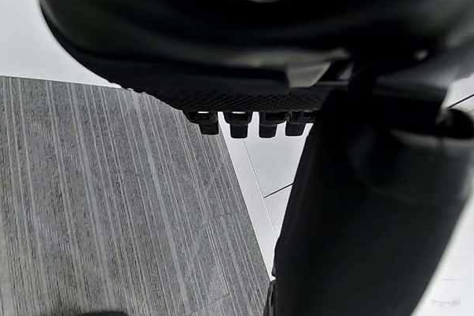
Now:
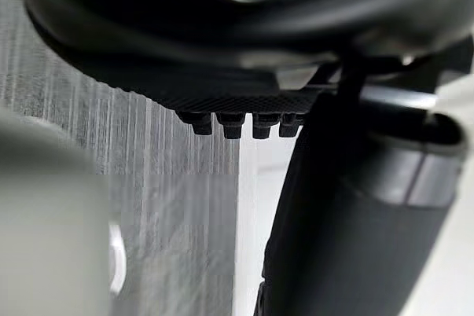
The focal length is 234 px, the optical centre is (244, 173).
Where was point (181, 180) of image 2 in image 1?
[197, 228]
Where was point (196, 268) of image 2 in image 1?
[237, 309]
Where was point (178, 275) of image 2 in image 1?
out of view
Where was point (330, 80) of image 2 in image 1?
on the gripper
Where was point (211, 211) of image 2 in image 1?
[232, 248]
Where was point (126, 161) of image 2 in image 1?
[144, 226]
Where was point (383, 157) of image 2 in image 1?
on the gripper
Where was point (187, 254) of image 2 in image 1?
[224, 298]
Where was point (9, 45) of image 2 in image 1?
[5, 149]
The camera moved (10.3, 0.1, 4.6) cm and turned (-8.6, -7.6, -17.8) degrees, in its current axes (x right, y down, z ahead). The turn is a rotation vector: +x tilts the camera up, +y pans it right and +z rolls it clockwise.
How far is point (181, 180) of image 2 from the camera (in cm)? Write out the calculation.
Same point in image 1: (197, 228)
Lens distortion: small
With the camera's turn undone = (197, 228) rotated by (8.6, 7.6, 17.8) degrees = (220, 180)
Parallax in x = 220 - 181 = 39 px
Pixels from centre = 220 - 244 = -24 px
Depth = (focal length * move right - pixels from centre * move ahead) / parallax = (234 * 10.3 - (-24) * 4.6) / 39 = (2410.2 - (-110.4)) / 39 = 2520.6 / 39 = 64.6 cm
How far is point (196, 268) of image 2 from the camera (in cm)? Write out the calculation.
Same point in image 1: (237, 309)
Lens distortion: small
With the camera's turn undone = (237, 309) rotated by (8.6, 7.6, 17.8) degrees = (234, 262)
Parallax in x = 234 - 196 = 38 px
Pixels from centre = 234 - 244 = -10 px
Depth = (focal length * move right - pixels from centre * move ahead) / parallax = (234 * 10.3 - (-10) * 4.6) / 38 = (2410.2 - (-46)) / 38 = 2456.2 / 38 = 64.6 cm
